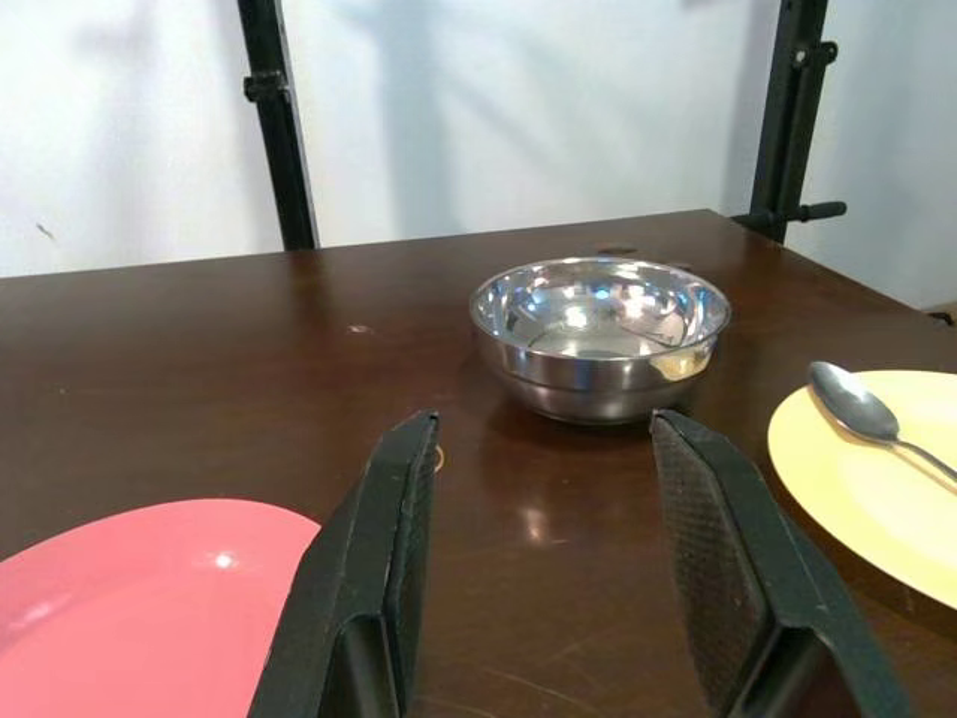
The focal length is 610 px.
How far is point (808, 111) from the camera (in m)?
0.986
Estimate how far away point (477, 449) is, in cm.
35.7
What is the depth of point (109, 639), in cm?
25.2
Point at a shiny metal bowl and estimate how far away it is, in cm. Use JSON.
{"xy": [601, 334], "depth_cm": 41.5}
